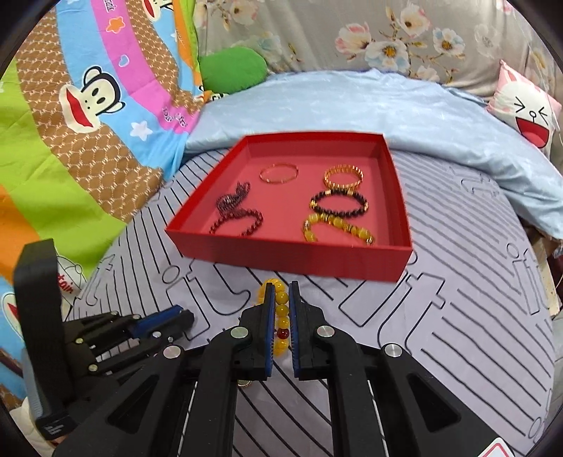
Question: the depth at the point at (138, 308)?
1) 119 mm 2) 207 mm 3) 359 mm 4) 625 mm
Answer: 2

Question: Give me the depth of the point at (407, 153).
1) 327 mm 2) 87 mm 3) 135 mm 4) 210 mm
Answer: 1

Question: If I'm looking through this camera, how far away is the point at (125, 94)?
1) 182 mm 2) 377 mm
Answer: 2

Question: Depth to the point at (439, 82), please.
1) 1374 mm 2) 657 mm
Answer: 2

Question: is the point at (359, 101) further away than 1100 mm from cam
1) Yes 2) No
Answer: 2

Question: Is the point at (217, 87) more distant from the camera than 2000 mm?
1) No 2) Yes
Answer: 1

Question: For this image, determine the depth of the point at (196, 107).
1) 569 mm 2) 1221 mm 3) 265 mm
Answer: 1

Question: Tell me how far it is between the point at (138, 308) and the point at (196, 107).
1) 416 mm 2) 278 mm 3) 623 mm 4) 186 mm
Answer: 3

